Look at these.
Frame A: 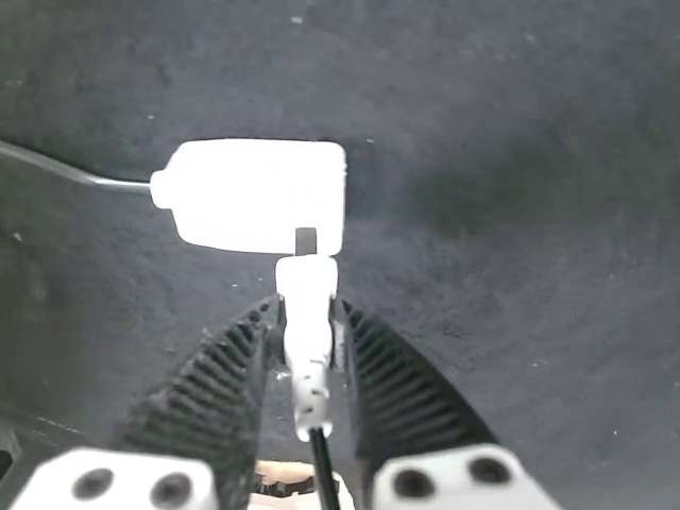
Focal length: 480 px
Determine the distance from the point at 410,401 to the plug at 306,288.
Close to 4.4 cm.

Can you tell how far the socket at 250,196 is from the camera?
13.5 cm or so.

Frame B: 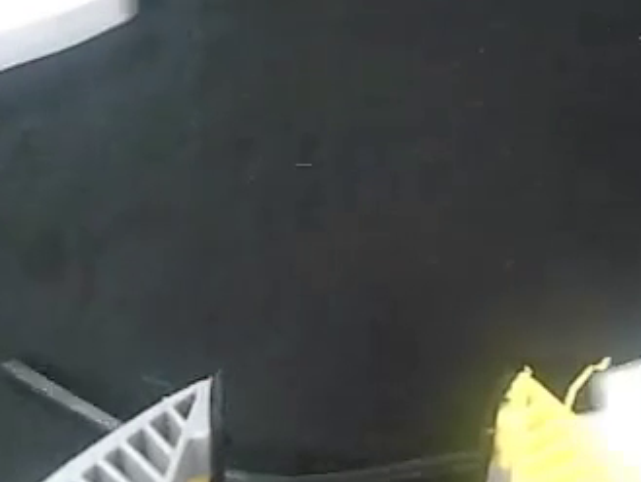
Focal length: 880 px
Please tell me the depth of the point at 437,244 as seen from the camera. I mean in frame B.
I'd estimate 20.8 cm.

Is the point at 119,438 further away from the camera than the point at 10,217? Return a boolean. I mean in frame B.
False

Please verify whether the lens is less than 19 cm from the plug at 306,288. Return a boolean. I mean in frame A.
True

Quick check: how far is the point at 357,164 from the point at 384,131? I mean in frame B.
I get 1.1 cm.

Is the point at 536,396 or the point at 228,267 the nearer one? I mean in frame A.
Looks like the point at 228,267.

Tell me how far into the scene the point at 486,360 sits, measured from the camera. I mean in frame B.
20.3 cm from the camera.

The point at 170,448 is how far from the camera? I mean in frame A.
It's 8.1 cm away.

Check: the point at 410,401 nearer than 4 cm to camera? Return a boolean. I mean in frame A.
False

